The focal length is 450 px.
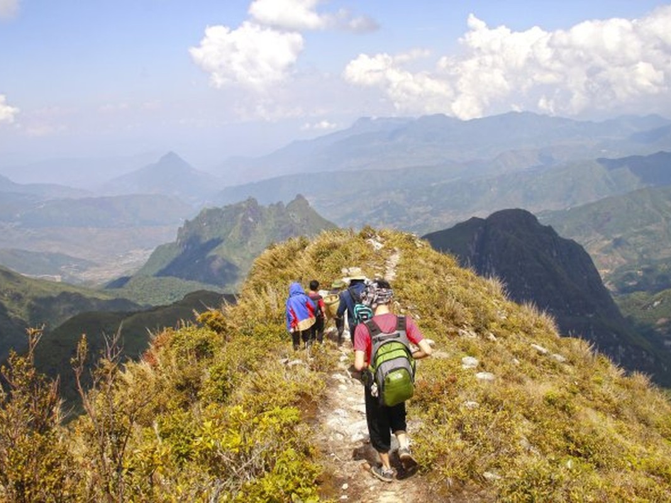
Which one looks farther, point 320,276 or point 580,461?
point 320,276

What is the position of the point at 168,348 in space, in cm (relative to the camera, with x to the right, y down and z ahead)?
(-488, 287, 1328)

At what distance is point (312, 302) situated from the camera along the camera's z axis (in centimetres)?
1194

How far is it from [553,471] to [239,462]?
4356mm

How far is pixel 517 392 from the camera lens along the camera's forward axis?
1006 cm

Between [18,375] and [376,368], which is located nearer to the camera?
[18,375]

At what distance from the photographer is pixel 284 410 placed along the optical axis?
6995mm

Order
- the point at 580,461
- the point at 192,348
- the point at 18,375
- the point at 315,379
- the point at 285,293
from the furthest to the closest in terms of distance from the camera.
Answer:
the point at 285,293 → the point at 192,348 → the point at 315,379 → the point at 580,461 → the point at 18,375

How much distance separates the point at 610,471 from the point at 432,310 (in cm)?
781

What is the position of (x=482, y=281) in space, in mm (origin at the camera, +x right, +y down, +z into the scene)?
(7063, 1496, 21383)

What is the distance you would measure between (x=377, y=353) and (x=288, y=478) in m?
2.00

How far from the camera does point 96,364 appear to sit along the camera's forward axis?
436 cm

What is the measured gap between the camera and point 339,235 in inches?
932

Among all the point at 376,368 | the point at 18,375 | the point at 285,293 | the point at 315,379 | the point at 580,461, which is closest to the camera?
the point at 18,375

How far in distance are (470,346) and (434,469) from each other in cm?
680

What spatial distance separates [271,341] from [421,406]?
195 inches

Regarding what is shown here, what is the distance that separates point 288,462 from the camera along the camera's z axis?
5.95 metres

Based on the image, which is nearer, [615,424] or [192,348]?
[615,424]

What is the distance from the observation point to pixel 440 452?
7111 millimetres

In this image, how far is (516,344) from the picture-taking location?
1450 centimetres

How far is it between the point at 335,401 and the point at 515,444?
12.3ft

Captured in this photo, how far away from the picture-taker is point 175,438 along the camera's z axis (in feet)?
23.5

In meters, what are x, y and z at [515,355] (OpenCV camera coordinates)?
(5.65, 3.28, 13.90)
